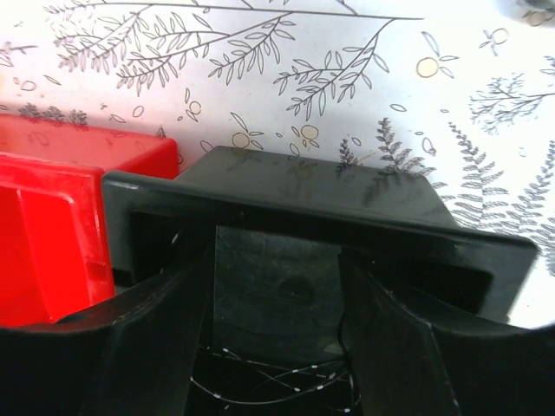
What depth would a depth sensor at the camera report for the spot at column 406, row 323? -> 7.4 centimeters
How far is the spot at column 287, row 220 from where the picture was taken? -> 9.2 centimeters
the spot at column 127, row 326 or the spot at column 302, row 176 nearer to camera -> The spot at column 127, row 326
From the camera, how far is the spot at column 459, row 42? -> 13.5 centimeters
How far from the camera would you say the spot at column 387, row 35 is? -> 13.8 centimeters
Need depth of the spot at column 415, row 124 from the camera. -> 15.1 centimeters
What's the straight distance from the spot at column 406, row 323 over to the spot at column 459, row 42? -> 11.9 centimeters
